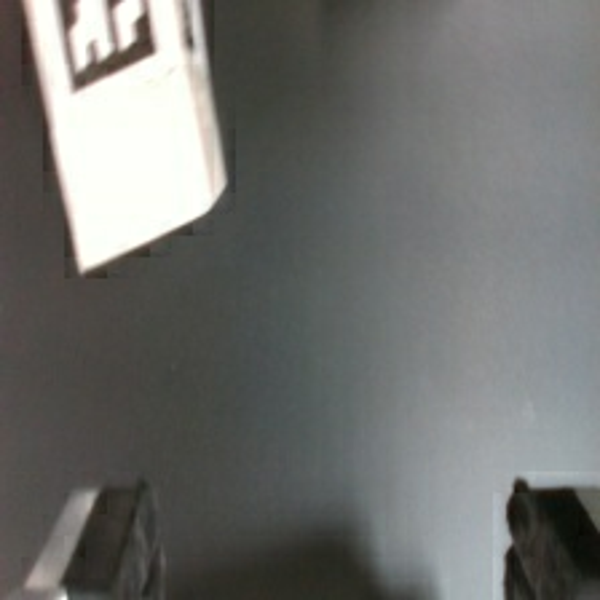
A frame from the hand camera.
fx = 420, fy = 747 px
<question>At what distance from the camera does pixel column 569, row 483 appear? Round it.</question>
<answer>6 inches</answer>
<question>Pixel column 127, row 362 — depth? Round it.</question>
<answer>5 inches</answer>
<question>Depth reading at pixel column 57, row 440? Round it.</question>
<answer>5 inches</answer>
